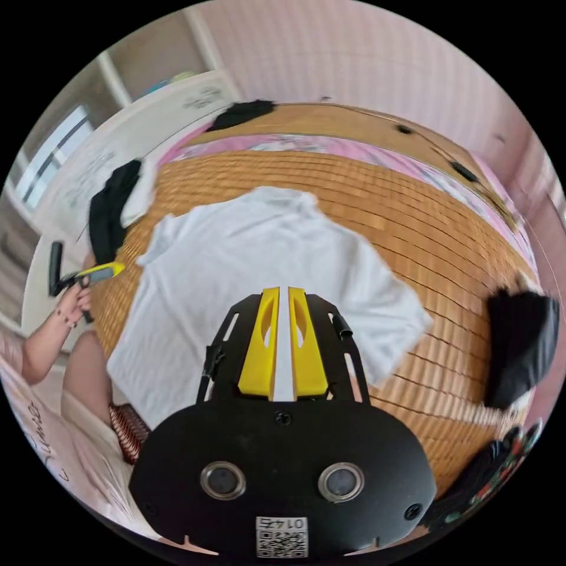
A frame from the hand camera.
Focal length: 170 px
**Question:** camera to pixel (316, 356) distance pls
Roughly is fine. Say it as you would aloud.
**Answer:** Seven centimetres

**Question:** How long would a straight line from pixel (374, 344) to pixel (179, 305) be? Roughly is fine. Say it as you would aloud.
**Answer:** Thirty-five centimetres

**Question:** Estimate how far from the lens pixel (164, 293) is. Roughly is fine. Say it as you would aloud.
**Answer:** Thirty centimetres

